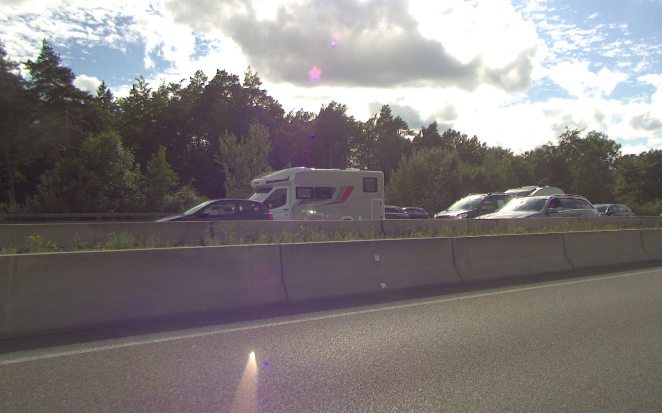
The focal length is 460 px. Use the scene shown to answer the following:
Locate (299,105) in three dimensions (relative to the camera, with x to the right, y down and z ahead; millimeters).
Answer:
(-5198, -15925, 74855)

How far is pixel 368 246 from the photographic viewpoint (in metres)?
7.36

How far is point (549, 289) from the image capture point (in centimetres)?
781

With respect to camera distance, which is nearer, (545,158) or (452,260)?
(452,260)

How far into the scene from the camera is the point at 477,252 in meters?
8.85

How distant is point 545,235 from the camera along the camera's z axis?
10165mm

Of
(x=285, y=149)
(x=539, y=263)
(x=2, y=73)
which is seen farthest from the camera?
(x=285, y=149)

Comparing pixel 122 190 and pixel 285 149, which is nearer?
pixel 122 190

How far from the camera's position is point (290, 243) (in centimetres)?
653

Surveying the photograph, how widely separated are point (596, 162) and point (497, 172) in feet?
87.0

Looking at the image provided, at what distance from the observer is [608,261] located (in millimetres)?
11217

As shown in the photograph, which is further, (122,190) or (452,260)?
(122,190)

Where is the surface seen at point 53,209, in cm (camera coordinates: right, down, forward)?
(-1769, 21, 2798)

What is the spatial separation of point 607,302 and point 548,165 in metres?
64.9

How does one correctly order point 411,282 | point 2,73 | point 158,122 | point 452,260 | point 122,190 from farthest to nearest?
1. point 158,122
2. point 2,73
3. point 122,190
4. point 452,260
5. point 411,282

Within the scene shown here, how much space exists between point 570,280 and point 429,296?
305cm

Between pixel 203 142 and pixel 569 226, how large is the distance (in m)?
51.3

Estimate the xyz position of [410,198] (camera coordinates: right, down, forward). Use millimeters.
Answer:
(7928, -806, 46867)

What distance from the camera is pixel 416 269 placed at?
308 inches

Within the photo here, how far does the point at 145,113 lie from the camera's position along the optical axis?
51991 mm

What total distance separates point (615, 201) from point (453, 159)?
4031cm

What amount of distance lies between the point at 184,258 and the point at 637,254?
11441 mm

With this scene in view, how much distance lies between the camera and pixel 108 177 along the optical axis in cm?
3149
